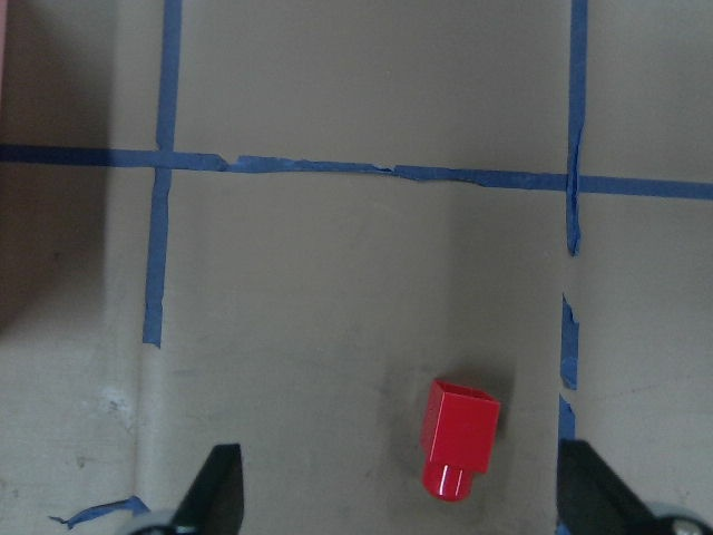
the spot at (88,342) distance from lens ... 29.0 cm.
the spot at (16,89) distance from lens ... 29.0 cm.
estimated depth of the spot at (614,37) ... 30.5 cm.
